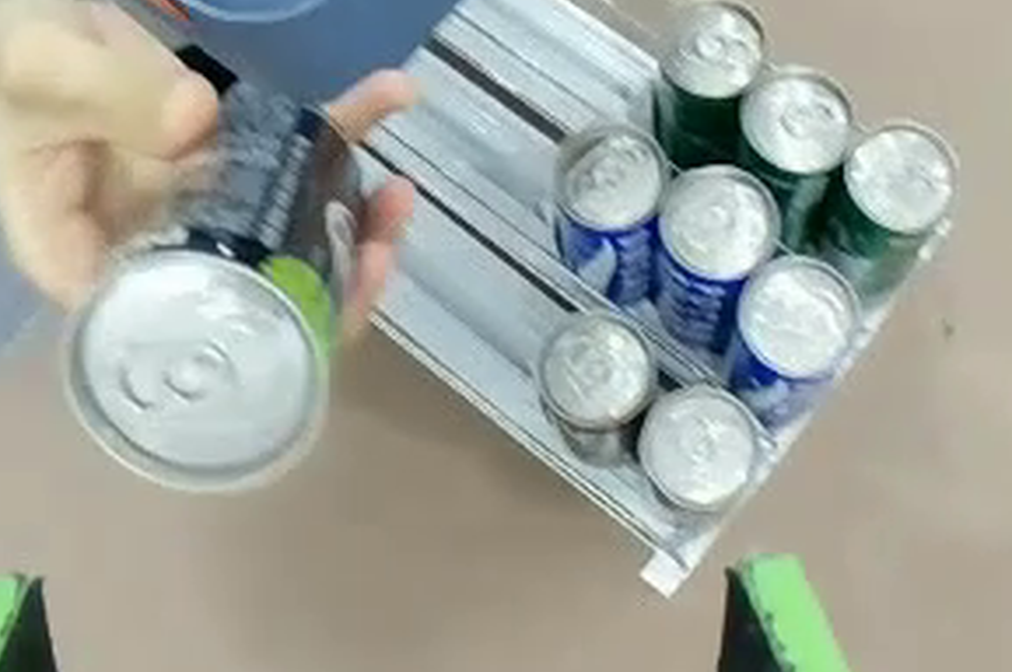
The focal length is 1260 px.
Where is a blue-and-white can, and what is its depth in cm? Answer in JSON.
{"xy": [607, 162], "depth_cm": 55.5}
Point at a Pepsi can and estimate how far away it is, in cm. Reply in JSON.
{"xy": [800, 309], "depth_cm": 51.4}
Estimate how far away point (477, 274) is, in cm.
68.7
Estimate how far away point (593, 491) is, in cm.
63.8
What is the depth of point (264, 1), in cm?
50.7
